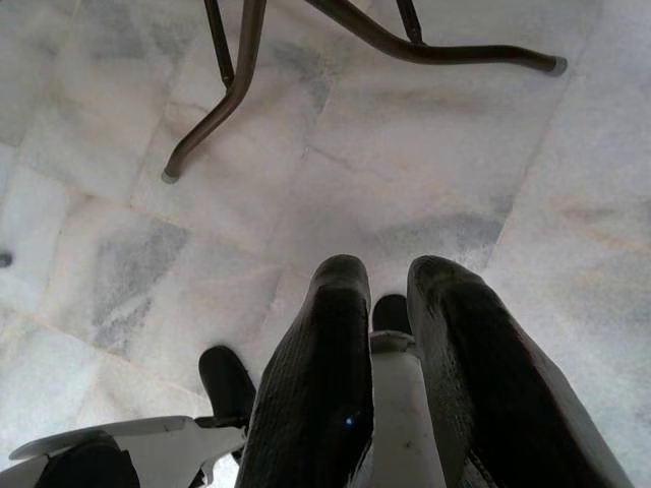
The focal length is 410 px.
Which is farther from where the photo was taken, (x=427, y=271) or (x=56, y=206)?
(x=56, y=206)

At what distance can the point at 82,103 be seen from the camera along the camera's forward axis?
0.81 m

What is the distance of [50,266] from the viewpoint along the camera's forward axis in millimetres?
768

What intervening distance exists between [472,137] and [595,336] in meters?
0.34

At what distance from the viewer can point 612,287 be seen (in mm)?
574

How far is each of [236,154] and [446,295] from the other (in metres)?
0.68

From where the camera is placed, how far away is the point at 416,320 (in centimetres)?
8.9

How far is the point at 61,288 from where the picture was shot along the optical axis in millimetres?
756

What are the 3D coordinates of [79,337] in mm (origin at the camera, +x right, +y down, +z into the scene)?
(-448, 178, 735)

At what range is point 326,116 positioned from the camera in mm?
683

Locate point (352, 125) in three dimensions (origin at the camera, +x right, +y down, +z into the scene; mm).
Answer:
(42, -186, 672)

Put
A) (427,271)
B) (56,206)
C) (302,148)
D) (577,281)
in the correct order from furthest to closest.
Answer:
(56,206) → (302,148) → (577,281) → (427,271)

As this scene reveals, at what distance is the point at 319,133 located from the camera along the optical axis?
0.68 metres

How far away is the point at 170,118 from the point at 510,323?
790mm

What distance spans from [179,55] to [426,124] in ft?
1.57

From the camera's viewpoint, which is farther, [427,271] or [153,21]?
[153,21]

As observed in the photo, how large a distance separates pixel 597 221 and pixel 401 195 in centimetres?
28.2

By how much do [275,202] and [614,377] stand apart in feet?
1.83

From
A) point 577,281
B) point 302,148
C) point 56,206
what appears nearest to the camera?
point 577,281

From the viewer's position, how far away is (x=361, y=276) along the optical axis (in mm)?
90

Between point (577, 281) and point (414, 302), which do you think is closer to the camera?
point (414, 302)

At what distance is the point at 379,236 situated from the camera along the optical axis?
2.113 feet

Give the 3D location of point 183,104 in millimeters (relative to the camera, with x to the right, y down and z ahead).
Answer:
(-263, -247, 746)
